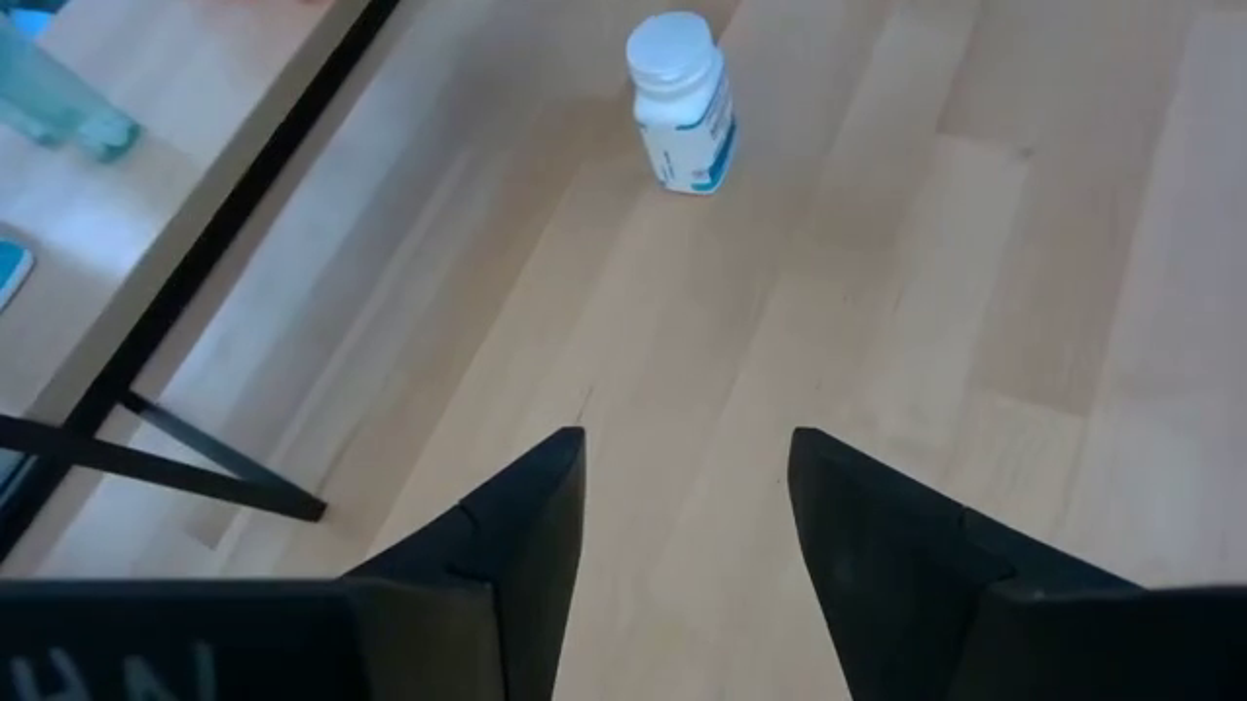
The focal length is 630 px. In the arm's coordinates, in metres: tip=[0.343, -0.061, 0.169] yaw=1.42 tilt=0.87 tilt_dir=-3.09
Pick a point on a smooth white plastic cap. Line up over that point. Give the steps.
Smooth white plastic cap: at (669, 41)
Where the gripper would land: (753, 598)
Gap right in the picture ≈ -0.011 m
Gap up in the picture ≈ 0.228 m
Picture right, in the arm's axes = (cos(yaw), sin(yaw)) = (cos(1.42), sin(1.42)) = (0.150, 0.989)
Picture up, in the arm's axes = (-sin(yaw), cos(yaw)) = (-0.989, 0.150)
Move = gap right * picture right + gap up * picture up = -0.011 * (0.150, 0.989) + 0.228 * (-0.989, 0.150) = (-0.227, 0.023) m
Target = tip + move = (0.343, -0.061) + (-0.227, 0.023) = (0.116, -0.038) m
Distance to move = sqrt((-0.227)^2 + 0.023^2) = 0.228 m
Lined up before moving (within 0.02 m)? 0.228 >= 0.02, so no
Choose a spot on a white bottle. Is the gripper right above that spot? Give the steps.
White bottle: at (682, 108)
Where the gripper would land: (753, 598)
Gap right in the picture ≈ -0.009 m
Gap up in the picture ≈ 0.209 m
Picture right, in the arm's axes = (cos(yaw), sin(yaw)) = (cos(1.42), sin(1.42)) = (0.150, 0.989)
Picture up, in the arm's axes = (-sin(yaw), cos(yaw)) = (-0.989, 0.150)
Move = gap right * picture right + gap up * picture up = -0.009 * (0.150, 0.989) + 0.209 * (-0.989, 0.150) = (-0.208, 0.022) m
Target = tip + move = (0.343, -0.061) + (-0.208, 0.022) = (0.135, -0.039) m
Distance to move = sqrt((-0.208)^2 + 0.022^2) = 0.209 m
Lined up (within 0.02 m)? 0.209 >= 0.02, so no
